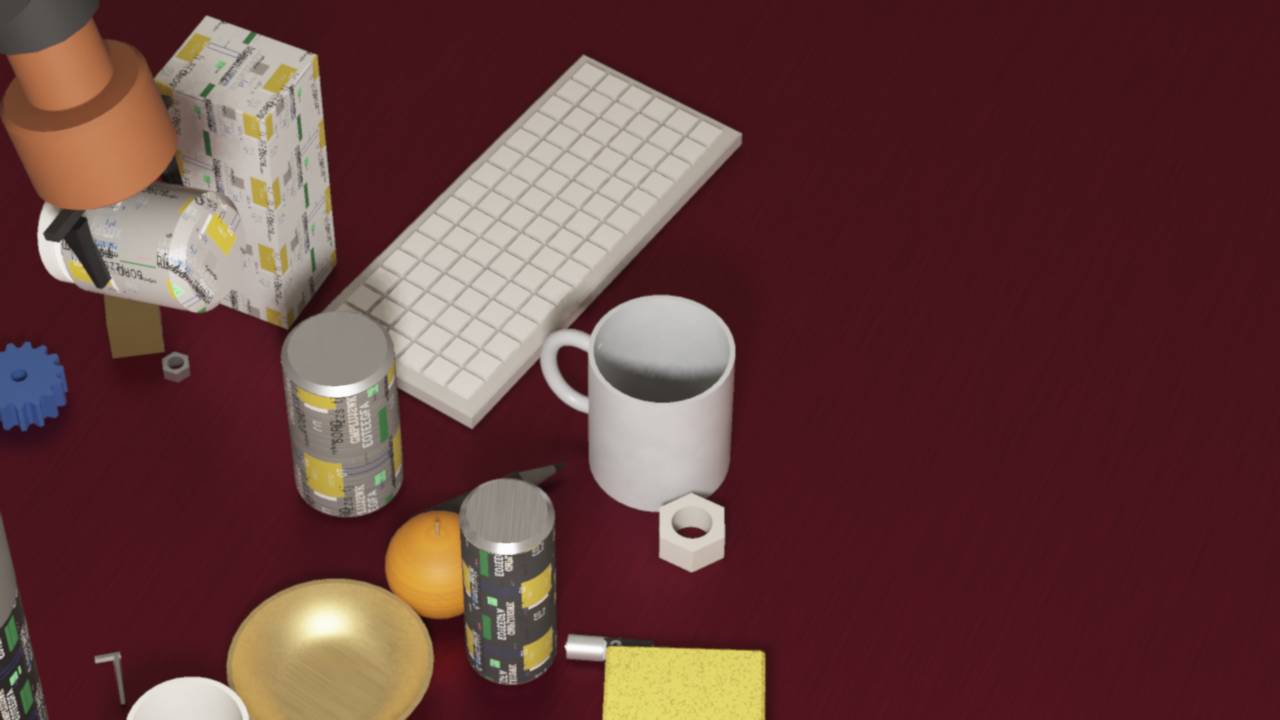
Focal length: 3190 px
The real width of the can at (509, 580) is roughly 0.05 meters.
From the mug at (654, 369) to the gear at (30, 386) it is 0.39 meters.
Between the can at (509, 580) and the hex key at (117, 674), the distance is 0.25 meters.
